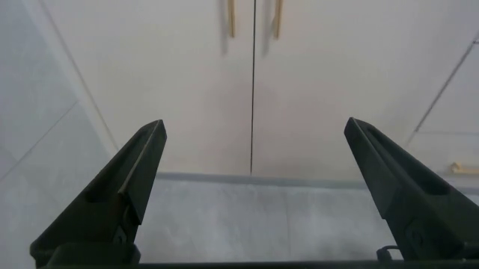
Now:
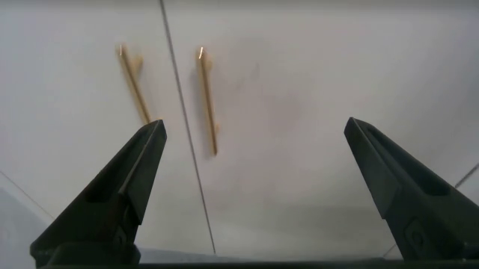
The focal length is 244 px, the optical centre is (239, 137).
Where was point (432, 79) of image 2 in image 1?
out of view
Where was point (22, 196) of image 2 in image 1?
[101, 107]
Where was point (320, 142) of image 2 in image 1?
[350, 30]
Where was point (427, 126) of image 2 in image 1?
[424, 11]
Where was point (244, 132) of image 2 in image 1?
[297, 22]
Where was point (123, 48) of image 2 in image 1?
out of view
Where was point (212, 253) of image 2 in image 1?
[248, 174]
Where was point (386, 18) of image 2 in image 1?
out of view
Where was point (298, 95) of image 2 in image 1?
out of view
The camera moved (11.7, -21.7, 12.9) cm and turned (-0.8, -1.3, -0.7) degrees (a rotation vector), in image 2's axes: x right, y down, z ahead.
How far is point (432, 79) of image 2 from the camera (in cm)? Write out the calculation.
Same point in image 1: out of view, so can't triangulate
Estimated depth ≈ 24.9 cm
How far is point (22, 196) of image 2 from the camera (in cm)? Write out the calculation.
Same point in image 1: (101, 107)
Lens distortion: too large to triangulate
Estimated depth ≈ 50.4 cm
